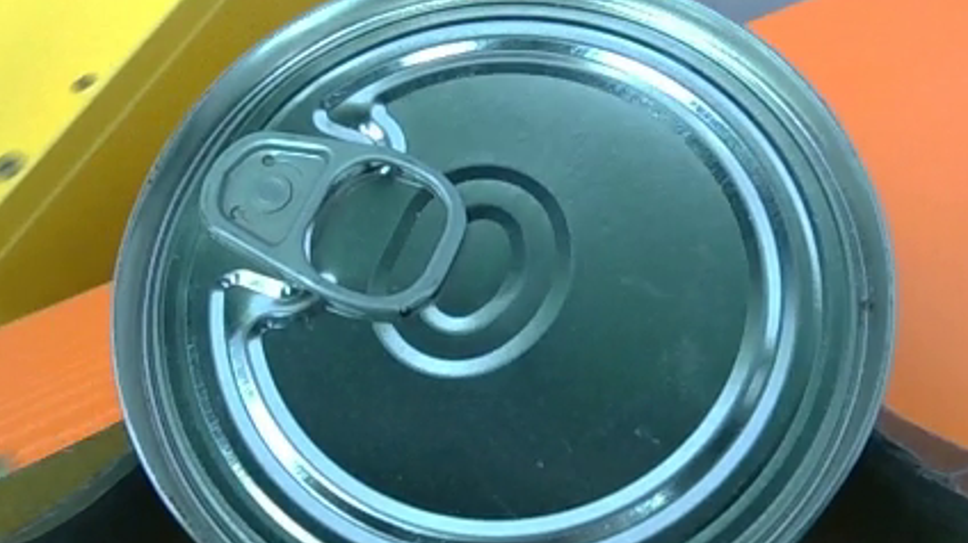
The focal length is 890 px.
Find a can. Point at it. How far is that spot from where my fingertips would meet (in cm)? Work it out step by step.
Where the fingertips would meet: at (518, 379), depth ≈ 14.9 cm
Can: at (507, 281), depth ≈ 9.7 cm
Ahead = object depth - fingertip depth = 9.7 - 14.9 = -5.2 cm
Right of the fingertips ≈ -0.1 cm
Down from the fingertips ≈ -1.7 cm
Straight-line distance = √(ahead² + right² + down²) = √((-5.2)² + (-0.1)² + (-1.7)²) = 5.5 cm
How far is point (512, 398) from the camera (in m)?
0.092
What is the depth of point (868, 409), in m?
0.092
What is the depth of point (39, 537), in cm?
7.7
